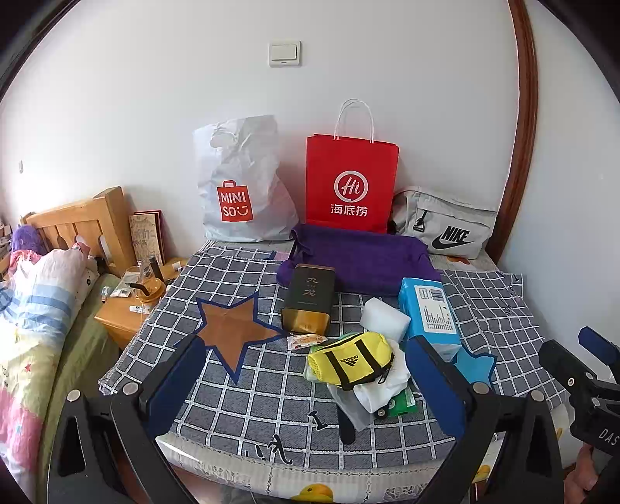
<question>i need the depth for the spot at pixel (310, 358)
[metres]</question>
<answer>approx. 0.315 m</answer>
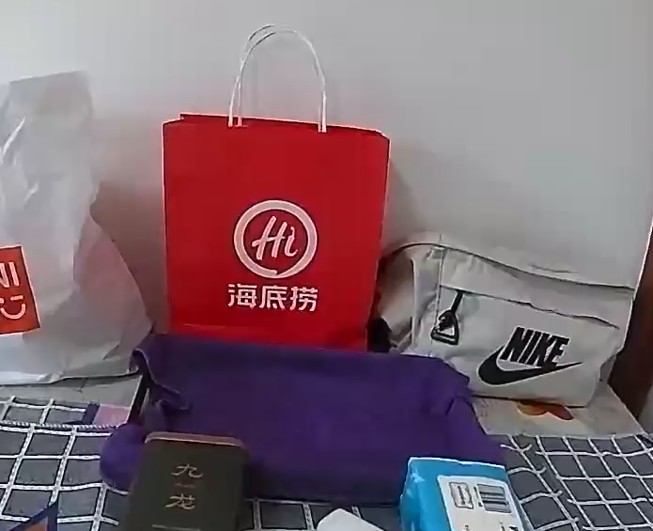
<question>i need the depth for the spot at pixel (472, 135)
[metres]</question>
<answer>approx. 0.739 m</answer>
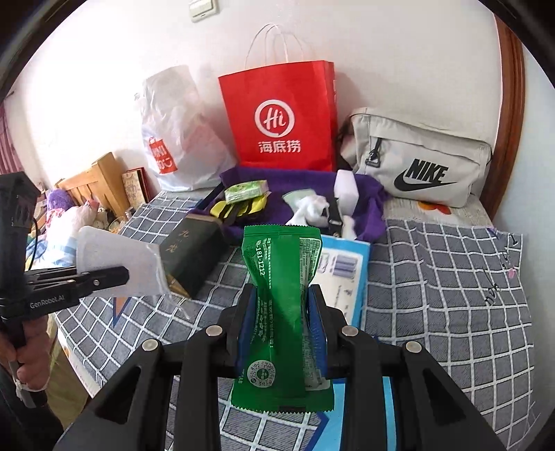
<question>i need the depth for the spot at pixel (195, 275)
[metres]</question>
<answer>approx. 0.292 m</answer>
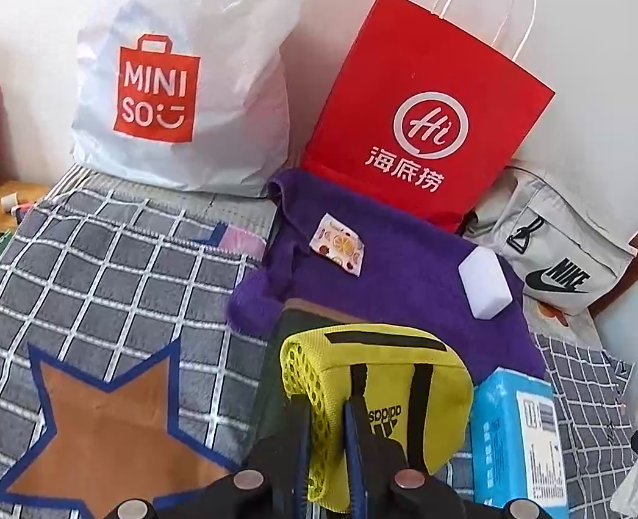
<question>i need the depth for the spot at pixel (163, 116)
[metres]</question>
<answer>approx. 0.307 m</answer>
